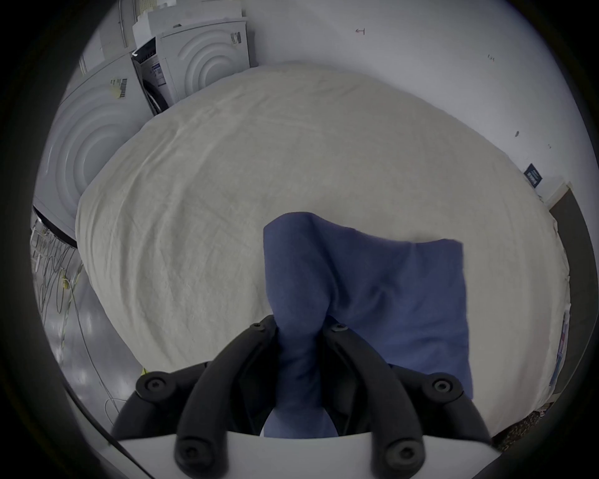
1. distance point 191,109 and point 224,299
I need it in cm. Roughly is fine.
Approx. 51 cm
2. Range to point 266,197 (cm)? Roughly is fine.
Approx. 20 cm
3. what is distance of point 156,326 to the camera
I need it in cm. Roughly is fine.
Approx. 13 cm
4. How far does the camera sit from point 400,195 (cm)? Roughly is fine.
Approx. 21 cm
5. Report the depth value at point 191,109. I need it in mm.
Approx. 337 mm
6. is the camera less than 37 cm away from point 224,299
Yep
